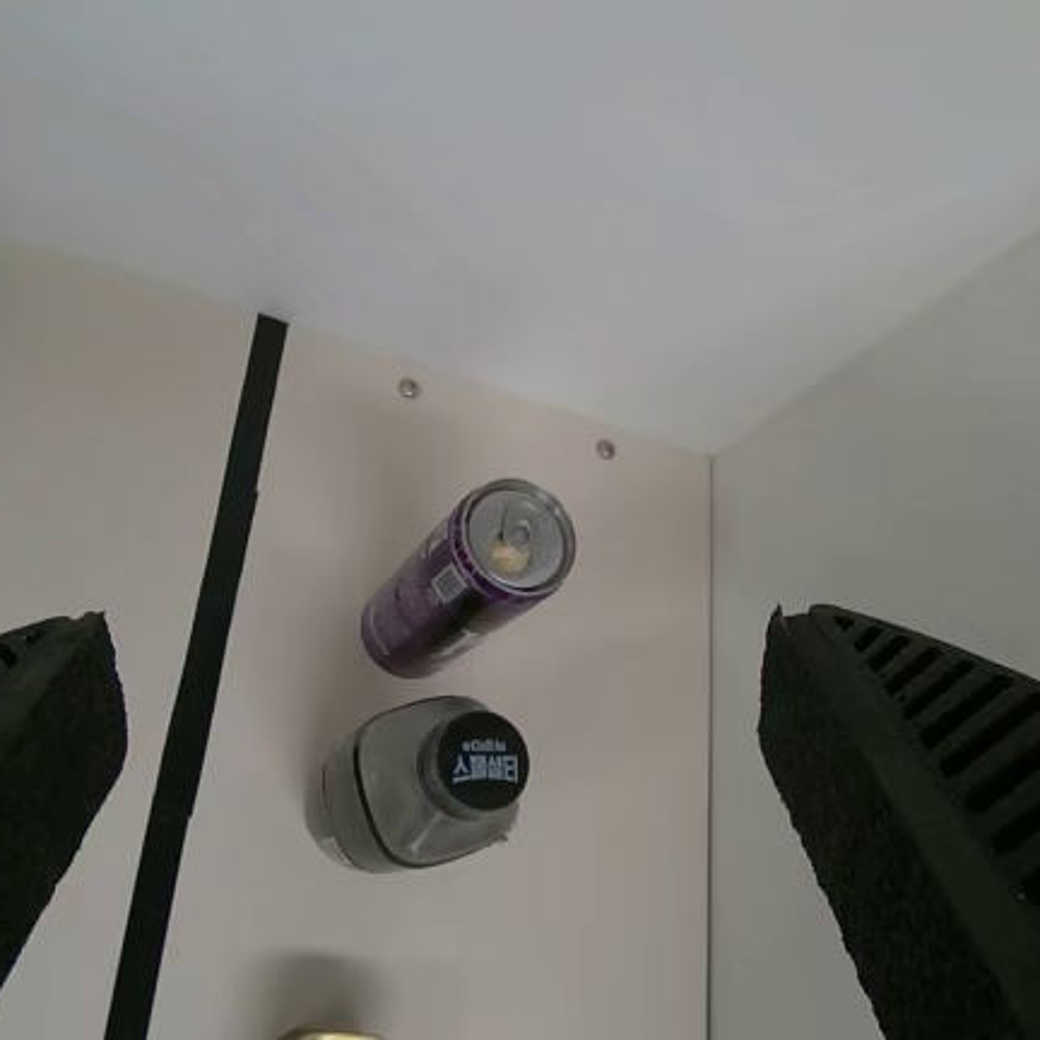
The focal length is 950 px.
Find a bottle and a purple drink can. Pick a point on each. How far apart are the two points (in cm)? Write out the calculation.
Bottle: pixel (420, 788), depth ≈ 35.9 cm
Purple drink can: pixel (499, 554), depth ≈ 40.3 cm
Gap in the image plane ≈ 9.4 cm
Depth gap = 40.3 - 35.9 = 4.4 cm
Straight-line distance = √(gap in the image plane² + depth gap²) = √(9.4² + 4.4²) = 10.4 cm
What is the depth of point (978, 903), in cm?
6.8
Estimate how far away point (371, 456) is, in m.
0.56
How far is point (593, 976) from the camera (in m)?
0.52
